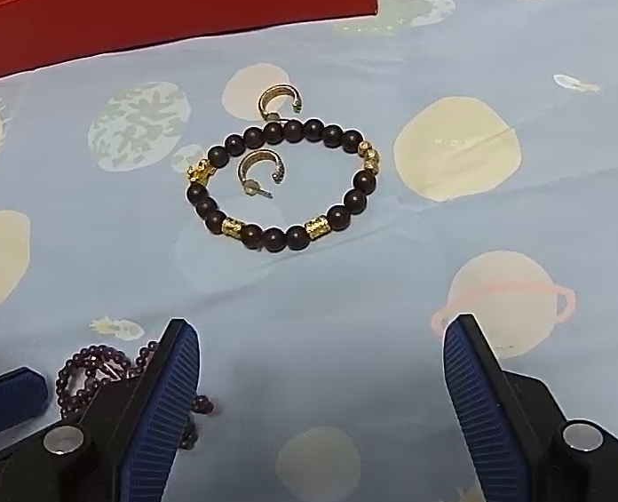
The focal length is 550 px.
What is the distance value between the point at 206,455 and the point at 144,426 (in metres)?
0.083

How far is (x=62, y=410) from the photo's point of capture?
0.178 m

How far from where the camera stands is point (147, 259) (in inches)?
7.88

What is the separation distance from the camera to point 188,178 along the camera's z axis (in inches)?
8.39

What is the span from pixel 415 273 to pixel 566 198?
0.059 metres

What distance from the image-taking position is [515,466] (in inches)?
3.05

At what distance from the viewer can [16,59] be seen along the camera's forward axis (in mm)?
264

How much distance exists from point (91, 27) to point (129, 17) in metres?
0.023

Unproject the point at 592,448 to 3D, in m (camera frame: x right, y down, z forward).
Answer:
(0.043, 0.032, 0.074)

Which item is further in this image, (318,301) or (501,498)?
(318,301)

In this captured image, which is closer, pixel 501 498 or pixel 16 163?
pixel 501 498

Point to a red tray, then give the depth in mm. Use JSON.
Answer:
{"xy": [175, 14], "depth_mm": 237}

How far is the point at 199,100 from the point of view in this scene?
23.1 cm

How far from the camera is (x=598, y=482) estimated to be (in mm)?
67

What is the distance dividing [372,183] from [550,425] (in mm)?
121

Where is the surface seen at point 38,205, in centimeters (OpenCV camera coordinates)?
(-12.1, -1.8, 22.6)

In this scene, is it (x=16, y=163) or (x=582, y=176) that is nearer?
(x=582, y=176)

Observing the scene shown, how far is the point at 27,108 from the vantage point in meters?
0.258

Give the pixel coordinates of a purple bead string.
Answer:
[105, 370]
